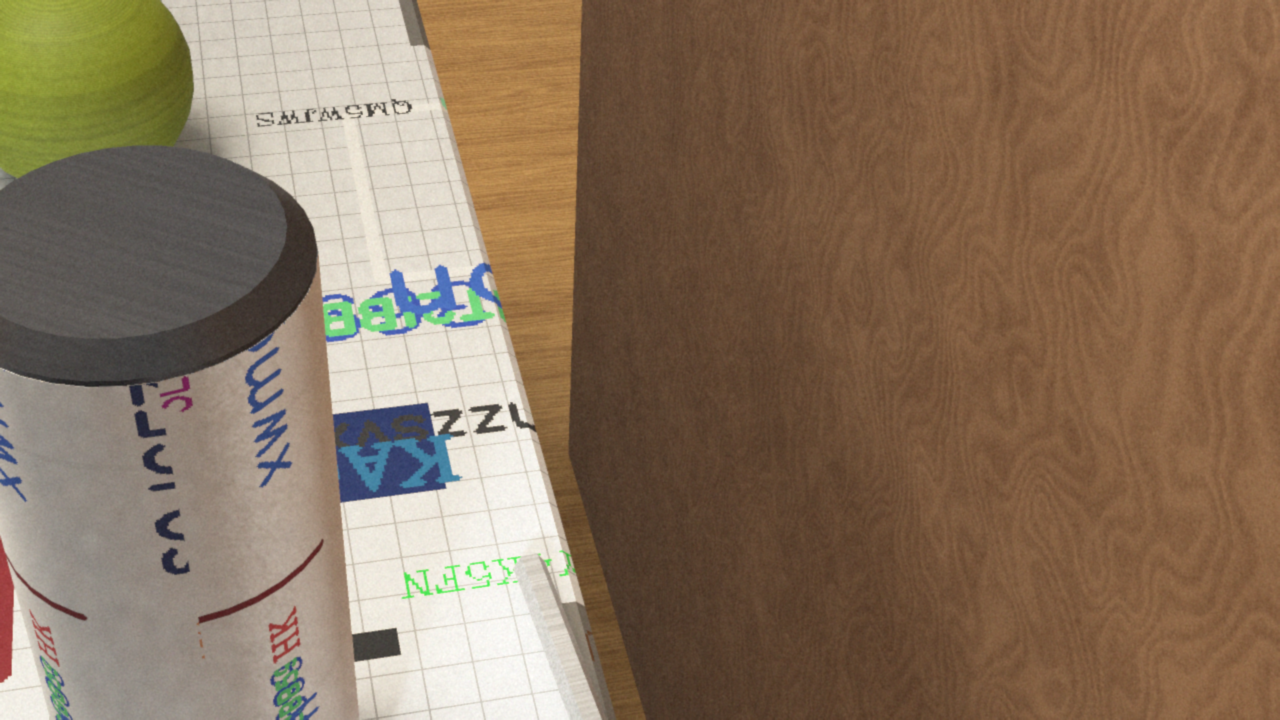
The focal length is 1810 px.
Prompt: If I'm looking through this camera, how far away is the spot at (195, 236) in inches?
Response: Roughly 10.1 inches.

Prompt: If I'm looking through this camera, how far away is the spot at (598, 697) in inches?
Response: Roughly 14.4 inches.

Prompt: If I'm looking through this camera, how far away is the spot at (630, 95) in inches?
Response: Roughly 38.6 inches.

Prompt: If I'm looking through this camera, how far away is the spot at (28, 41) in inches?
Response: Roughly 17.6 inches.

